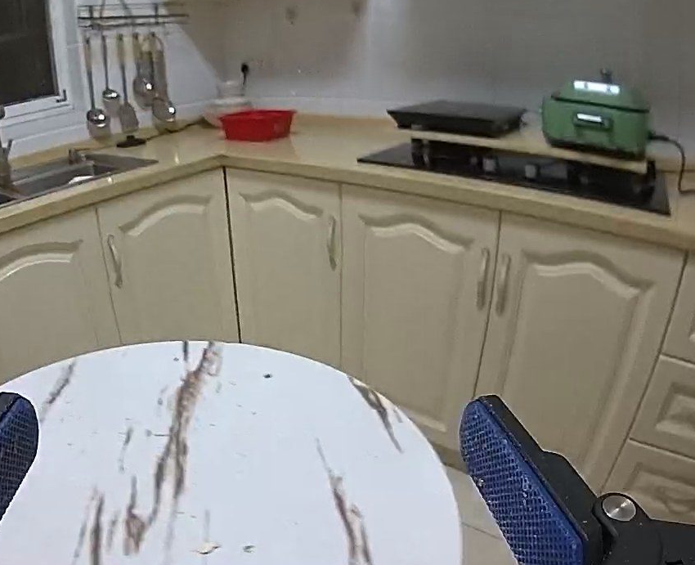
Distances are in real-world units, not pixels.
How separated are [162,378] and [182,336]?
885 mm

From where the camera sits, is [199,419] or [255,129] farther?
[255,129]

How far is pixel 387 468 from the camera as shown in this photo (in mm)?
451

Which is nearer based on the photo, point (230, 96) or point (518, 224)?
point (518, 224)

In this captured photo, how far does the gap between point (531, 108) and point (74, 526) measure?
150.5 centimetres

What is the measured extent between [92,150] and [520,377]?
4.857 feet

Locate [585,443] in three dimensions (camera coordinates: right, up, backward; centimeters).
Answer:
(58.6, -38.1, -107.4)

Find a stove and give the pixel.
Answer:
(513, 162)

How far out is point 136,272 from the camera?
1219 mm

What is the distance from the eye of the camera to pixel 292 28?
1.73 metres

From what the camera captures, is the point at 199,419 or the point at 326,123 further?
the point at 326,123

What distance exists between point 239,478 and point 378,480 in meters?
0.13

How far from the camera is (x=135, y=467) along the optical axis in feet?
1.42

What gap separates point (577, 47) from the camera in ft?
4.09

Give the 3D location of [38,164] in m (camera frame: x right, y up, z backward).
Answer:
(-0.970, 0.376, -1.355)

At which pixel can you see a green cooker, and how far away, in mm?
(598,121), 911 mm

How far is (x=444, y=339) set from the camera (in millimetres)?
1207

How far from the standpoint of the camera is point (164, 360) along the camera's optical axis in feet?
1.98

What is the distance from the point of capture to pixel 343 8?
62.81 inches
